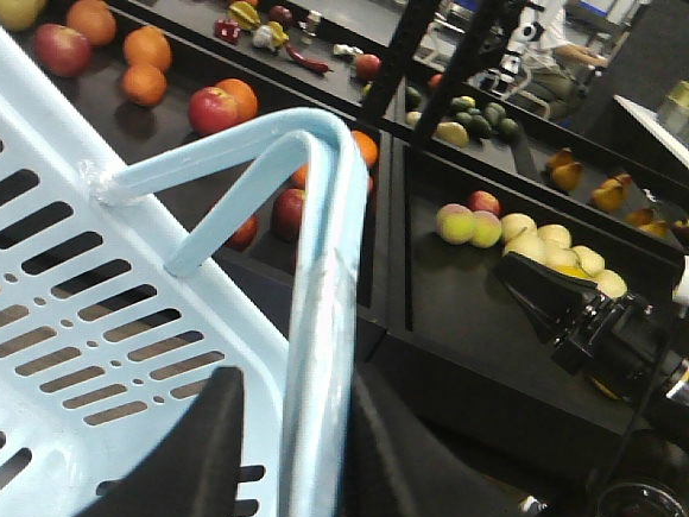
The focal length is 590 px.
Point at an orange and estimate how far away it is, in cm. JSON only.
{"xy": [146, 44], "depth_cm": 116.1}
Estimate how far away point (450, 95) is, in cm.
124.7
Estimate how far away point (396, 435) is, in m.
0.090
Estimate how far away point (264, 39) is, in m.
1.627
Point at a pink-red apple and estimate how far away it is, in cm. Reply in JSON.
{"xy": [62, 48], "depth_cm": 101.1}
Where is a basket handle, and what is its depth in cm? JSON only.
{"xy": [283, 139], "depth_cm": 16.8}
